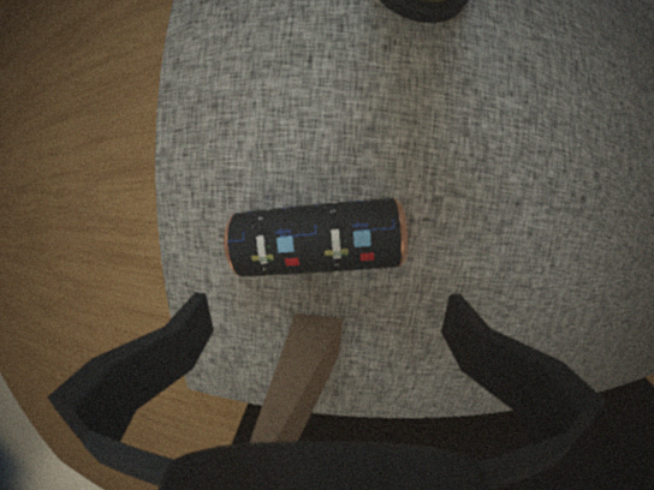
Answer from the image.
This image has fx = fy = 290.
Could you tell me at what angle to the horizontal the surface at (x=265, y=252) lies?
2°
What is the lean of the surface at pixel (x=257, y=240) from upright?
72°
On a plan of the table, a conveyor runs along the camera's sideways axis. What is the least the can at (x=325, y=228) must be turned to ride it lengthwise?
6°
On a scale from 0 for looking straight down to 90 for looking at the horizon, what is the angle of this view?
17°
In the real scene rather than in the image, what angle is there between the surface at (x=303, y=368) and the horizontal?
90°
